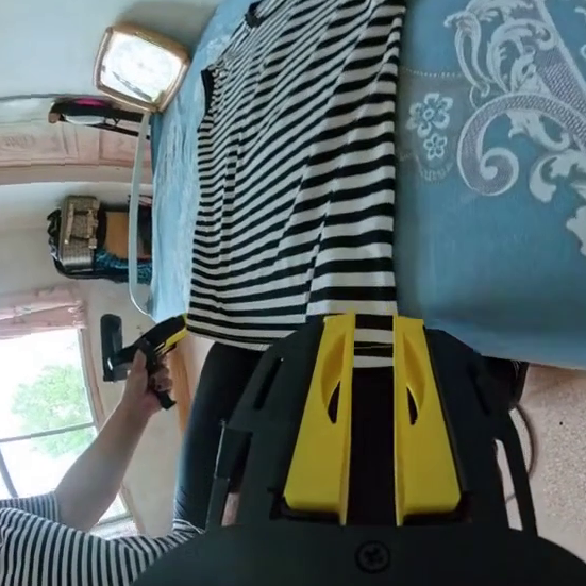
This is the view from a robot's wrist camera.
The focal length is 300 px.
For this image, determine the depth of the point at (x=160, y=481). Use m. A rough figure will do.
3.19 metres

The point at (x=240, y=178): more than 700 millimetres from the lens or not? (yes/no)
no

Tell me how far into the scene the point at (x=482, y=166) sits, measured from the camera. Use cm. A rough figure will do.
16 centimetres

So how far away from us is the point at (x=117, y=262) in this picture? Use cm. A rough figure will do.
254 centimetres

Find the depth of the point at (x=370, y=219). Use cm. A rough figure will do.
23 centimetres

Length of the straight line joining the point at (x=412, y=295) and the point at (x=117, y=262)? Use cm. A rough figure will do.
290 centimetres

